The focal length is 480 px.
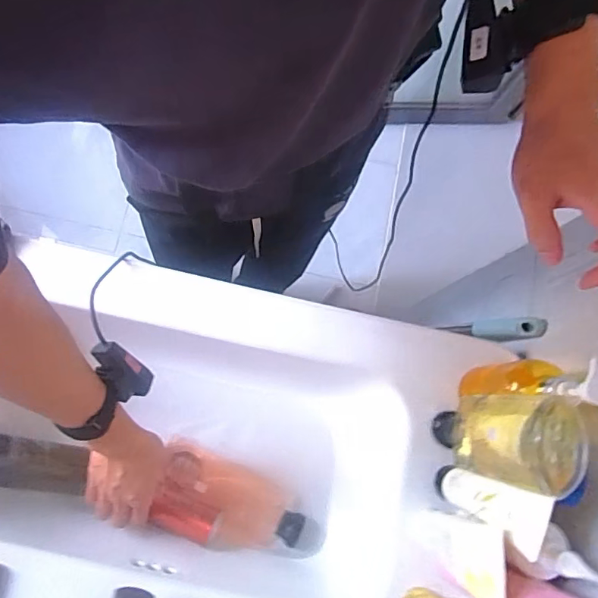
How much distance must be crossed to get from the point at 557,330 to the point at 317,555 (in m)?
0.42

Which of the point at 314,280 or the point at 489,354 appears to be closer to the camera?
the point at 489,354

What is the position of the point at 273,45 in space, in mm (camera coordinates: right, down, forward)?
(-17, -152, 291)

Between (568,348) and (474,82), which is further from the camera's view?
(568,348)

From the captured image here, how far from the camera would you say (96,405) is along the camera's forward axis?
443 millimetres

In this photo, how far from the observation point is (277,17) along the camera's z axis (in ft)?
0.92

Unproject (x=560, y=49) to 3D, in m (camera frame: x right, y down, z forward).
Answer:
(0.185, -0.180, 0.375)

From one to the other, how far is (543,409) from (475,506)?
0.13m

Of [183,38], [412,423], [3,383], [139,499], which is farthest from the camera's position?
[412,423]

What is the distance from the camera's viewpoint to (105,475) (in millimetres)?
528

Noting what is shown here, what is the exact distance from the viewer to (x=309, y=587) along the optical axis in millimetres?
634

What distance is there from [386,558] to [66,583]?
1.293 ft

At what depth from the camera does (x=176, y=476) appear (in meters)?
0.64

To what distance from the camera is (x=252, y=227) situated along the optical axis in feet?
2.07

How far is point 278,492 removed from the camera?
65.5 centimetres

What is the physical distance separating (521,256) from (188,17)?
0.59 meters

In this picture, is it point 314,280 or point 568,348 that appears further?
point 314,280

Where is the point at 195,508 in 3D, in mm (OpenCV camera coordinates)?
(-140, 280, 618)

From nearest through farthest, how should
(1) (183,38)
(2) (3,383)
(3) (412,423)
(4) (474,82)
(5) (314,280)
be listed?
1. (1) (183,38)
2. (2) (3,383)
3. (4) (474,82)
4. (3) (412,423)
5. (5) (314,280)

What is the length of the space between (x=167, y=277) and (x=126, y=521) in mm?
311

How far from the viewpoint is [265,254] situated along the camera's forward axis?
75.4cm

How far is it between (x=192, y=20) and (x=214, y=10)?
0.01 meters

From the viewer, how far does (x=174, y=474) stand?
639 millimetres
